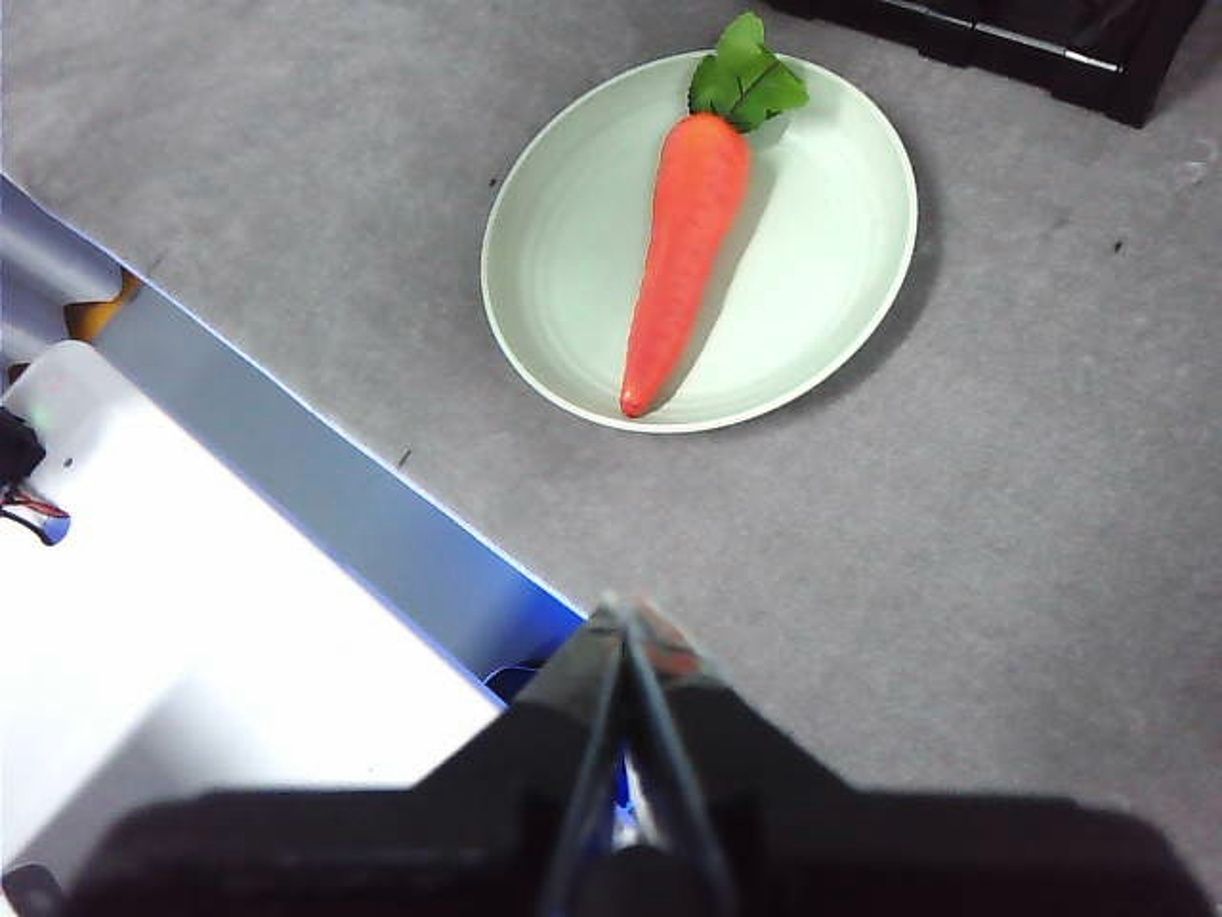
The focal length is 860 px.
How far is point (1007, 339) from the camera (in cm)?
36.3
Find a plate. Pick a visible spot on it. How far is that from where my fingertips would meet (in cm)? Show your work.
Where the fingertips would meet: pixel (625, 621), depth ≈ 13.4 cm
Plate: pixel (821, 251), depth ≈ 40.0 cm
Forward = object depth - fingertip depth = 40.0 - 13.4 = 26.6 cm
Right of the fingertips ≈ 9.1 cm
Down from the fingertips ≈ -12.1 cm
Straight-line distance = sqrt(forward^2 + right^2 + down^2) = sqrt(26.6^2 + 9.1^2 + (-12.1)^2) = 30.6 cm
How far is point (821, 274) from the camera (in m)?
0.396
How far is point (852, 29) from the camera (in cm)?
44.0
